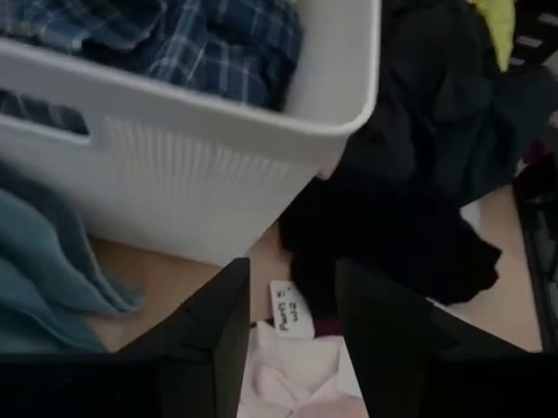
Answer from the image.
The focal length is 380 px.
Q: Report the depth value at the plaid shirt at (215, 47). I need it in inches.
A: I'd say 11.1 in.
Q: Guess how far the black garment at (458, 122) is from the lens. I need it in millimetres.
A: Roughly 356 mm from the viewpoint.
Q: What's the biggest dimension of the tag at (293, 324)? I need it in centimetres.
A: It's 4.6 cm long.
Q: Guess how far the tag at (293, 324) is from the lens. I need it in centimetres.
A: Approximately 31.1 cm.
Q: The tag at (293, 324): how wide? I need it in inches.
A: Something like 1.1 in.
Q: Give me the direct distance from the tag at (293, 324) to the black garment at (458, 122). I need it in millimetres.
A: Best guess: 245 mm.
